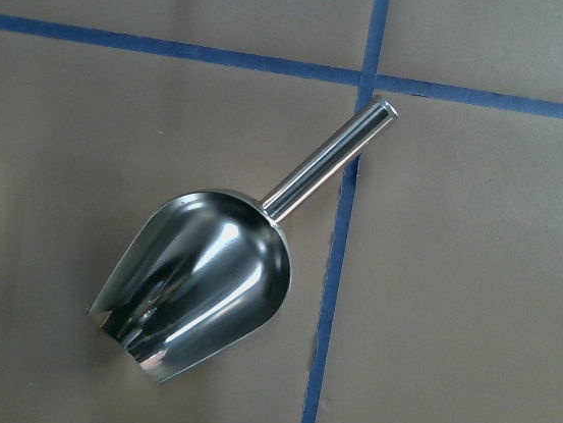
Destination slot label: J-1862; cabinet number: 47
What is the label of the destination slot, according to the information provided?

J-1862

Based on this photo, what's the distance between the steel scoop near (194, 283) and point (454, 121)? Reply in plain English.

About 20.6 cm apart.

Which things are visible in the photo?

A shiny metal scoop is lying on grey-brown tiles with blue lines between them.

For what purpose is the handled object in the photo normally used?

Scooping up loose dry goods or ice

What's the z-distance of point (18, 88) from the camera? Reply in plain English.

It's roughly 31.4 cm from the lens.

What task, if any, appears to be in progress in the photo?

No task is evident

